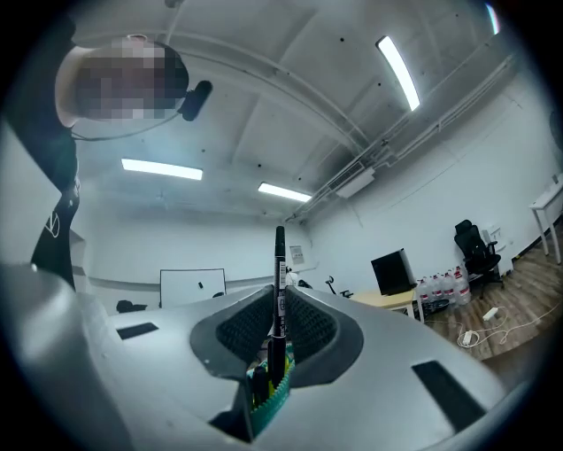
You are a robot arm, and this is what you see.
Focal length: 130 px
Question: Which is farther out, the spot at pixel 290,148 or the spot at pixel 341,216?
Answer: the spot at pixel 341,216

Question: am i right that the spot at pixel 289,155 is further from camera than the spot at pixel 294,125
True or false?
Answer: true

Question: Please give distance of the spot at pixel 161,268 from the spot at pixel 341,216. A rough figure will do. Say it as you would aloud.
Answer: four hundred thirty-five centimetres

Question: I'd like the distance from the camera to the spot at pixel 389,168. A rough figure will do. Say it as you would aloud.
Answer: two hundred forty-one centimetres

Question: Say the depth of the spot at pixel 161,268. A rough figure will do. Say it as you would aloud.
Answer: two hundred one centimetres

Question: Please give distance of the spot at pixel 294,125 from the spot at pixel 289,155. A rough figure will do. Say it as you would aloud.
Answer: sixty-two centimetres

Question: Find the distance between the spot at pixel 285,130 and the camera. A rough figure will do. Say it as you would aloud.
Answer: two hundred four centimetres

